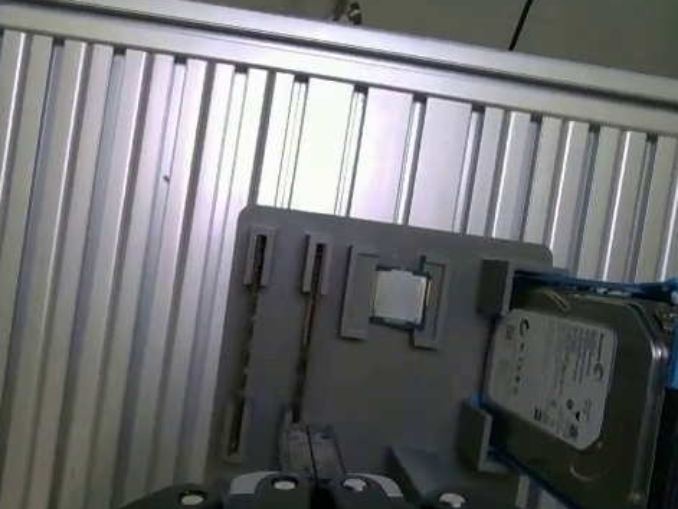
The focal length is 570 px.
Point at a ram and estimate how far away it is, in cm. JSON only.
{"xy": [307, 338], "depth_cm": 36.1}
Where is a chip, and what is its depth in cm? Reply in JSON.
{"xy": [398, 297], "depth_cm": 35.7}
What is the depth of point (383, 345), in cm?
36.6
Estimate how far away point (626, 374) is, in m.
0.237
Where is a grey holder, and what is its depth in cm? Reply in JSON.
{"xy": [380, 397], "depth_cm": 36.7}
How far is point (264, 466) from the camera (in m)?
0.365
